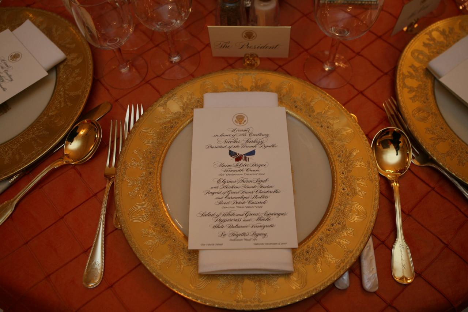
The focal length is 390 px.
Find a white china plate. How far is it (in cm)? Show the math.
Position in the image: (301, 168)
Edge pixels: (161, 178), (331, 178)
Apparent size = 331 - 161 = 170 px
True size ≈ 19.6 cm
Depth = focal length × true size / apparent size = 390 × 19.6 / 170 = 45.0 cm
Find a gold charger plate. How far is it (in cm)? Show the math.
Position in the image: (310, 251)
Edge pixels: (115, 195), (377, 195)
Apparent size = 377 - 115 = 262 px
True size ≈ 29.1 cm
Depth = focal length × true size / apparent size = 390 × 29.1 / 262 = 43.3 cm
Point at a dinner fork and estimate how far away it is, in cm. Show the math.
Position in the image: (98, 243)
Edge pixels: (90, 288), (116, 120)
Apparent size = √((116 - 90)² + (288 - 120)²) = 170 px
True size ≈ 19.4 cm
Depth = focal length × true size / apparent size = 390 × 19.4 / 170 = 44.5 cm
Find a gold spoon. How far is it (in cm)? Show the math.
Position in the image: (392, 169)
Edge pixels: (390, 127), (404, 283)
Apparent size = √((404 - 390)² + (283 - 127)²) = 157 px
True size ≈ 19.3 cm
Depth = focal length × true size / apparent size = 390 × 19.3 / 157 = 47.9 cm
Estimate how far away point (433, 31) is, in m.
0.549
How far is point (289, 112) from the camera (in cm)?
48.2
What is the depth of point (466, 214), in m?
0.458
